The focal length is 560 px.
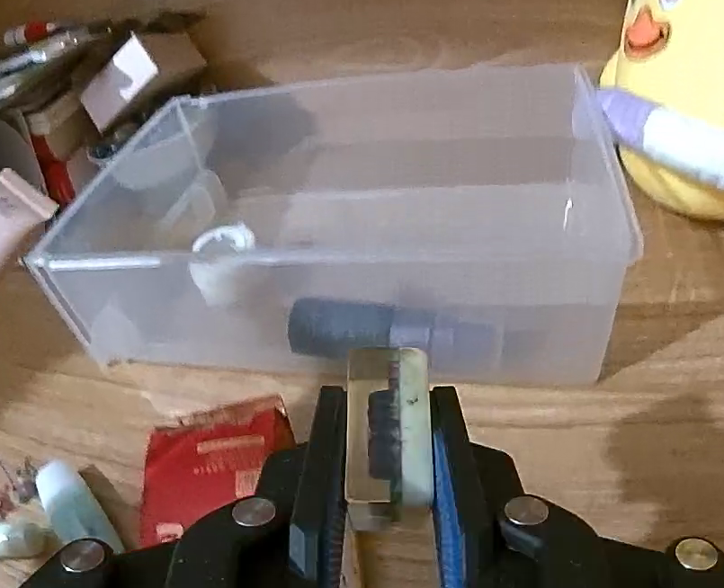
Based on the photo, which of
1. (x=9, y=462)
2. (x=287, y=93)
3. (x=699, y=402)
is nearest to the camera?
(x=699, y=402)

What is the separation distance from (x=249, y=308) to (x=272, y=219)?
0.452ft

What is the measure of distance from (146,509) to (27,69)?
0.993 feet

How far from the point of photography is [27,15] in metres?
0.39

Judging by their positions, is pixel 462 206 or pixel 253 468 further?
pixel 462 206

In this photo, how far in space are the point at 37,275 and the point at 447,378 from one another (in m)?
0.20

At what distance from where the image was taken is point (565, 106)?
0.947ft

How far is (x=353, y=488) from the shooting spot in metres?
0.10

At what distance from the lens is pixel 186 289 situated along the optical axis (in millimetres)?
219

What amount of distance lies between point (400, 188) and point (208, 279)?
172 mm

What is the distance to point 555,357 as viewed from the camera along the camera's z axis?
207 mm

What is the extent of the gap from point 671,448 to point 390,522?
0.14m

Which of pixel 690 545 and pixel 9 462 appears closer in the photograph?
pixel 690 545

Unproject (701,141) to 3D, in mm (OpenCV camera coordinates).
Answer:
(140, -62, 193)

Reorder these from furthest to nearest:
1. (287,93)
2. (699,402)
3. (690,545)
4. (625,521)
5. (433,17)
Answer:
(433,17) > (287,93) > (699,402) > (625,521) > (690,545)

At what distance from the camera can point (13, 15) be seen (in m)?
0.39

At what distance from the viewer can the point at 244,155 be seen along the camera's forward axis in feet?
1.17

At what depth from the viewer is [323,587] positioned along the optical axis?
70mm

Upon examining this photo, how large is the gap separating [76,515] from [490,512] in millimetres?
191

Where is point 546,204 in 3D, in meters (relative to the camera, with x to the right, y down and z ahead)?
(0.108, -0.052, 0.309)

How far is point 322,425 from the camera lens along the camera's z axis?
104 mm

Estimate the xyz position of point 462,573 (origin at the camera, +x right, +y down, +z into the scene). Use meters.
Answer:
(0.014, 0.040, 0.071)

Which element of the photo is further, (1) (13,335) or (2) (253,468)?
(1) (13,335)
